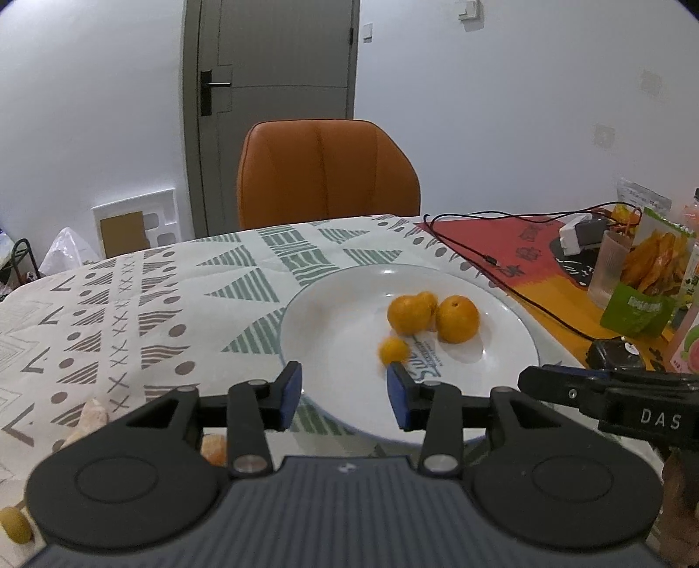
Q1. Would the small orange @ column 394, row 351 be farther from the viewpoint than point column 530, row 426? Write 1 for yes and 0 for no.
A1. 1

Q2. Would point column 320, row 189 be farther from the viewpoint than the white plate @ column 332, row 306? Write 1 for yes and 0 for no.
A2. 1

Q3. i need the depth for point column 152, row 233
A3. I'd say 1.401 metres.

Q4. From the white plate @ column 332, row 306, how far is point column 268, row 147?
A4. They're about 0.509 metres apart.

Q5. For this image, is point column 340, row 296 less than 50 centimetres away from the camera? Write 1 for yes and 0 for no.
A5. 1

